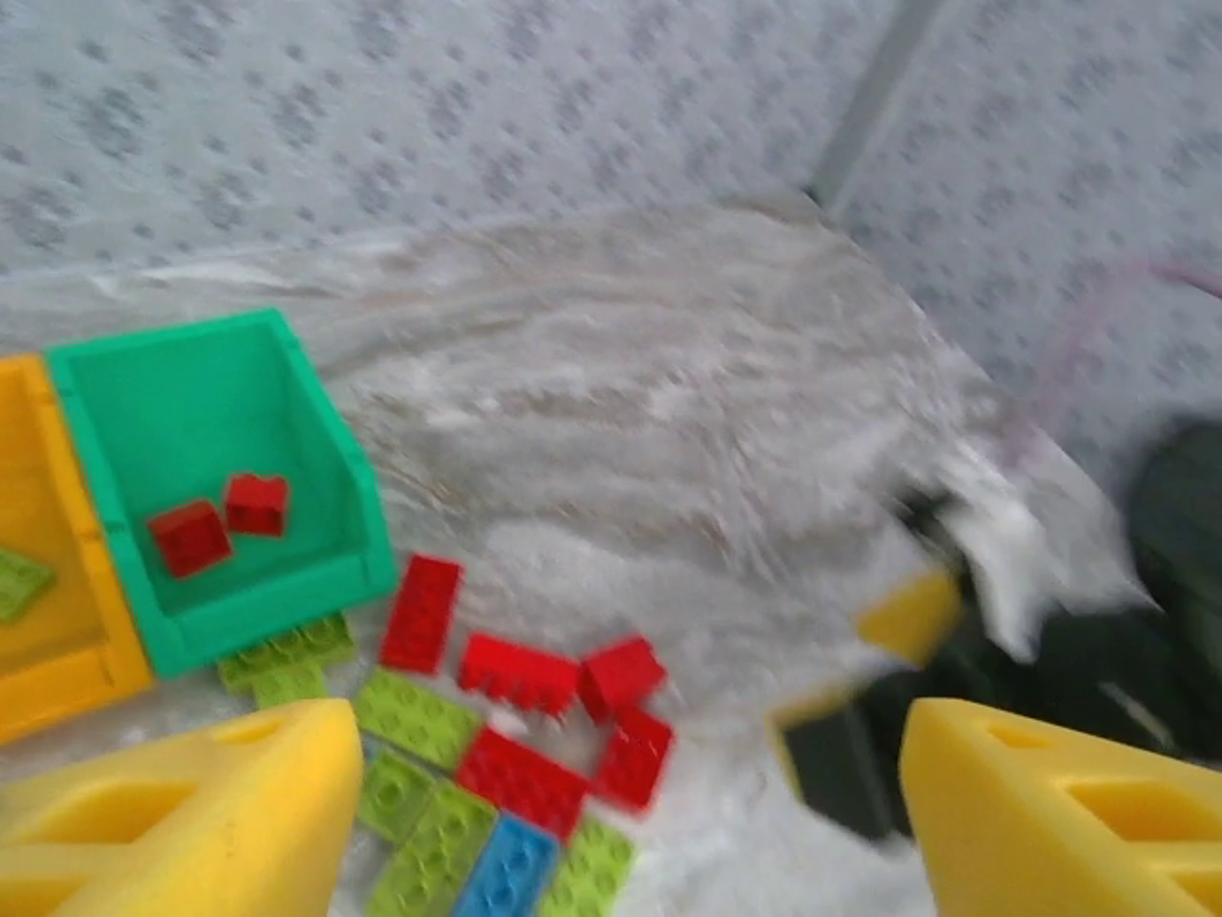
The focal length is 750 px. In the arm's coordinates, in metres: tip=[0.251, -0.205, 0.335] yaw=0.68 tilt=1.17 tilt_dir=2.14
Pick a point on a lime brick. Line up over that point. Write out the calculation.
Lime brick: at (16, 579)
Going straight down, the gripper lands: below the image
Gap right in the image ~ -0.245 m
Gap up in the image ~ 0.163 m
Image right, in the arm's axes = (cos(yaw), sin(yaw)) = (cos(0.68), sin(0.68)) = (0.778, 0.629)
Image up, in the arm's axes = (-sin(yaw), cos(yaw)) = (-0.629, 0.778)
Move = gap right * image right + gap up * image up = -0.245 * (0.778, 0.629) + 0.163 * (-0.629, 0.778) = (-0.293, -0.027) m
Target = tip + move = (0.251, -0.205) + (-0.293, -0.027) = (-0.042, -0.232) m
Distance to move = sqrt((-0.293)**2 + (-0.027)**2) = 0.294 m
Lined up to begin with (within 0.02 m)? 0.294 >= 0.02, so no
